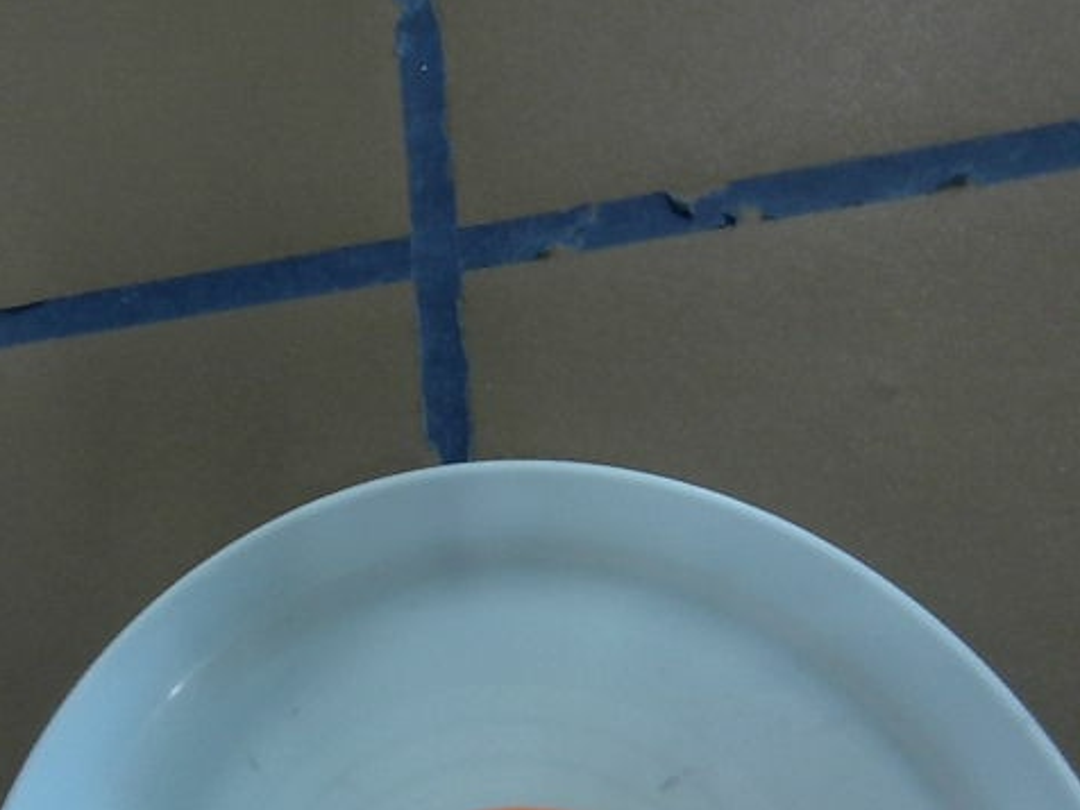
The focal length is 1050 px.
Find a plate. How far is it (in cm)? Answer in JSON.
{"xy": [436, 645], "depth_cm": 19.4}
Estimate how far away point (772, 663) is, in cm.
17.9
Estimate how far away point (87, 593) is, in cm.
21.8
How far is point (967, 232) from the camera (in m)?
0.195
